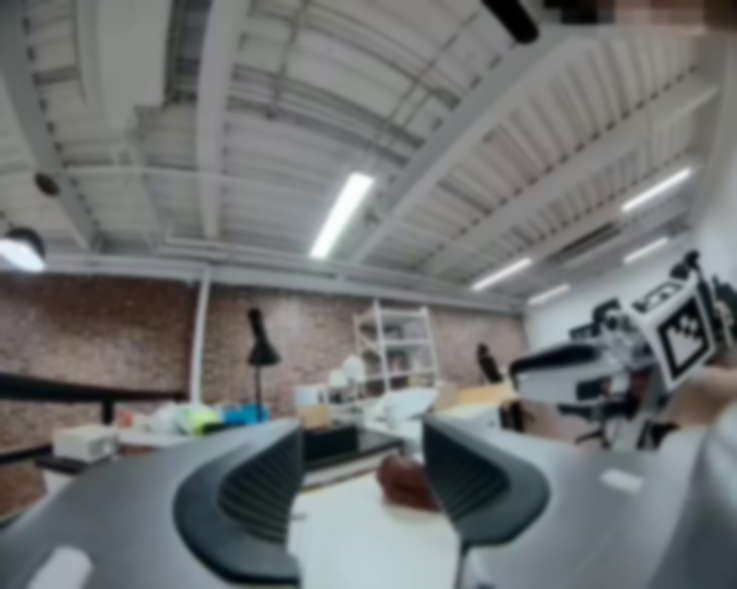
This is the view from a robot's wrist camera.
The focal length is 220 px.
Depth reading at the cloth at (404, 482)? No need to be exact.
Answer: Close to 0.3 metres.
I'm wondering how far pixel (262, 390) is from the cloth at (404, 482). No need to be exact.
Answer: Just about 2.6 metres.
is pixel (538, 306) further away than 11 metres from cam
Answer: no
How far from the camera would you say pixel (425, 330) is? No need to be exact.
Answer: 3.8 metres.
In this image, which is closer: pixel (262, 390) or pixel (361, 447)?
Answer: Pixel (361, 447) is nearer the lens.
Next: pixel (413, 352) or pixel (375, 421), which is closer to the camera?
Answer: Going with pixel (375, 421).
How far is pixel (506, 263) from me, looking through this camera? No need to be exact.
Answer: Pixel (506, 263) sits about 4.2 metres away.
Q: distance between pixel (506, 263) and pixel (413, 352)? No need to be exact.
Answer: The distance is about 2.7 metres.
